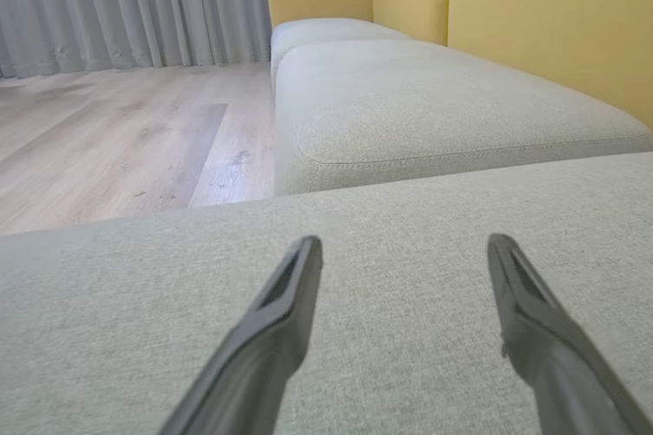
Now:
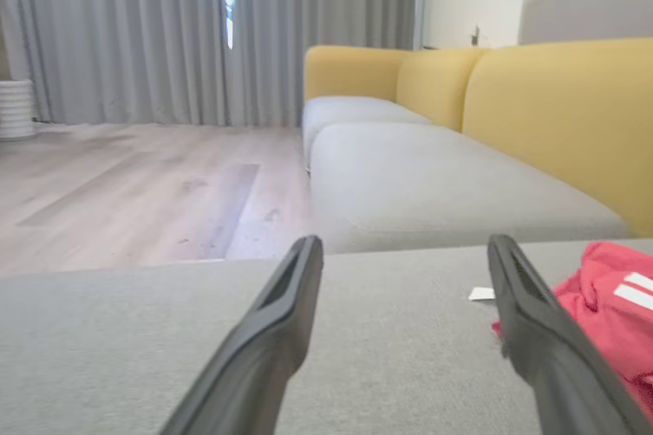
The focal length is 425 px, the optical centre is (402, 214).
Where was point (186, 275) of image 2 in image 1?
[21, 247]
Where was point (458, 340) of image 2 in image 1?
[438, 332]
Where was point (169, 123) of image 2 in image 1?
[129, 67]
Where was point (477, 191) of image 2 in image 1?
[466, 103]
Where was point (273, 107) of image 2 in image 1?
[241, 41]
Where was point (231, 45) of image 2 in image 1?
out of view
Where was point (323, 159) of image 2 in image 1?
[282, 85]
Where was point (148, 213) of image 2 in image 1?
[102, 166]
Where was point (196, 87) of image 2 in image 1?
[153, 24]
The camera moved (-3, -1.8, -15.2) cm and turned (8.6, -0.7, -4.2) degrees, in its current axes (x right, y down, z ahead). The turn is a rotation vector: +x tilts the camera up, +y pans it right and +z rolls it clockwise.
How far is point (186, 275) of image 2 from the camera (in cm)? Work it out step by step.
In image 1: (21, 247)
Lens distortion: too large to triangulate
Depth by eye ≈ 41.0 cm
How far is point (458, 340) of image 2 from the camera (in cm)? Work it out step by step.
In image 1: (438, 332)
Lens distortion: small
Corrected for the turn = (438, 332) rotated by (-8.6, 0.7, 4.2) degrees = (434, 407)
Shift in y = 407 - 340 = 67 px
Pixels from centre = 407 - 214 = 193 px
Depth = (focal length × move down - pixels from centre × move ahead) / shift = (425 × (-1.8) - 193 × (-15.2)) / 67 = (-765 - (-2933.6)) / 67 = 2168.6 / 67 = 32.4 cm
